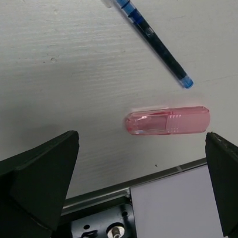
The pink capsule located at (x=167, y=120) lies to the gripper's right.
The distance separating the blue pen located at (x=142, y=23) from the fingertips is nine centimetres.
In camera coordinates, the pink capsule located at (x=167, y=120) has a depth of twenty-two centimetres.
